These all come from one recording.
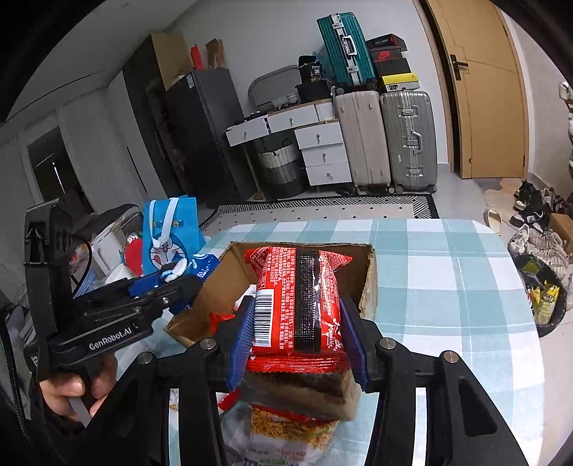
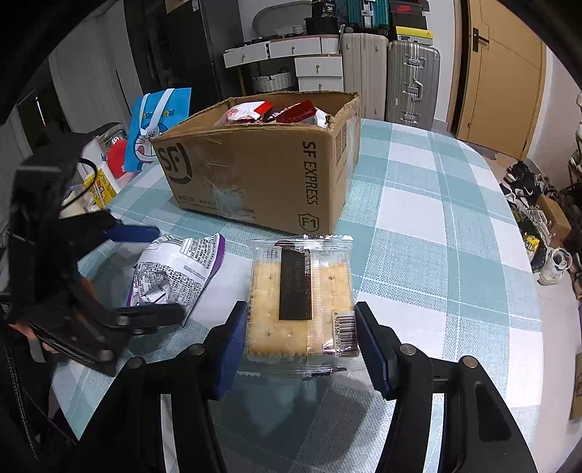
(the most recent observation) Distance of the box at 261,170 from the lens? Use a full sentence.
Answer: The z-distance from the camera to the box at 261,170 is 0.18m.
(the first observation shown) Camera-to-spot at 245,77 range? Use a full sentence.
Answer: In camera coordinates, the spot at 245,77 has a depth of 2.08m.
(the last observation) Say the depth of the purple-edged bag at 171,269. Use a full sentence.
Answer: Looking through the camera, the purple-edged bag at 171,269 is about 0.16m away.
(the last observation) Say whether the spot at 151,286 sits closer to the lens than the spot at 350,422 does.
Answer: No.
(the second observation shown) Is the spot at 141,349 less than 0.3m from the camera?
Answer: Yes.
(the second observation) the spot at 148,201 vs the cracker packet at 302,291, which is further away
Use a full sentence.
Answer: Between the spot at 148,201 and the cracker packet at 302,291, the object deeper in the scene is the spot at 148,201.
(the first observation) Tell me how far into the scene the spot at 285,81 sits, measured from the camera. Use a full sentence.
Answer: The camera sees the spot at 285,81 at a depth of 1.97m.
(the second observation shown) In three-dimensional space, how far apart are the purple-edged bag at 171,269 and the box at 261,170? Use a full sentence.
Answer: The distance from the purple-edged bag at 171,269 to the box at 261,170 is 0.11m.
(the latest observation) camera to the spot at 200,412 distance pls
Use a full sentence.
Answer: From the lens, the spot at 200,412 is about 0.05m away.
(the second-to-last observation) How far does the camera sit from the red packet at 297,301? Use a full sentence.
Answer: The z-distance from the camera to the red packet at 297,301 is 0.11m.
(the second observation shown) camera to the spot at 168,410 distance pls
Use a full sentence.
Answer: The camera's distance to the spot at 168,410 comes out to 0.12m.
